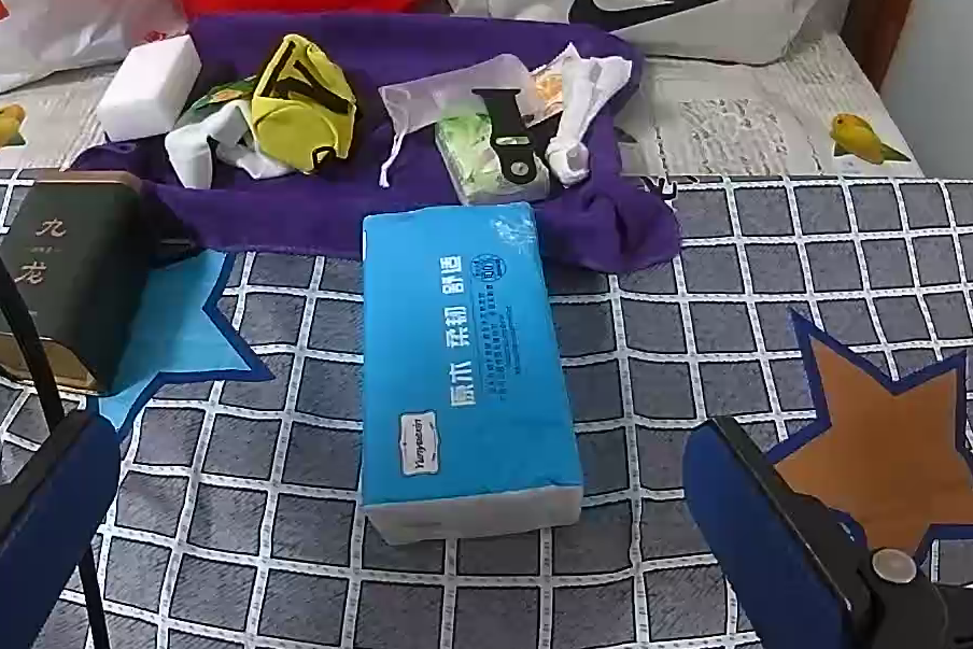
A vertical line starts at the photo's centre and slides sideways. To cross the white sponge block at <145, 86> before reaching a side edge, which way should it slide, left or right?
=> left
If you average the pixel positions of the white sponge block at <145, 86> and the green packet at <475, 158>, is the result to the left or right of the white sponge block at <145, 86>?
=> right
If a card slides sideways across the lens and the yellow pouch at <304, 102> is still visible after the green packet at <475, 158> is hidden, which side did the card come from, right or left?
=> right
